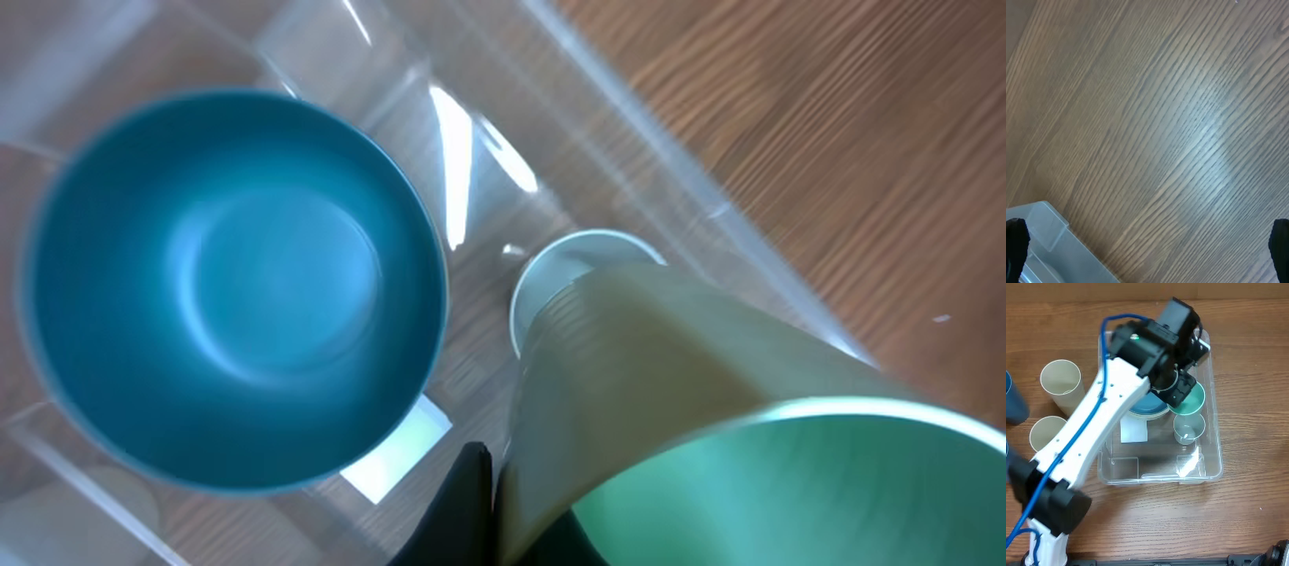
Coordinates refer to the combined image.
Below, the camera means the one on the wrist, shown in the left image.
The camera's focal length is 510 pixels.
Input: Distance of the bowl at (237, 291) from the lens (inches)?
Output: 10.5 inches
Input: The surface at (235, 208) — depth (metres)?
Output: 0.262 metres
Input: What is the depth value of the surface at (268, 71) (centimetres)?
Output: 29.2 centimetres
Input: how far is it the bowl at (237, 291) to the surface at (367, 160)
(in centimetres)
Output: 10.7 centimetres
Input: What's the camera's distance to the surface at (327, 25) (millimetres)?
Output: 292 millimetres
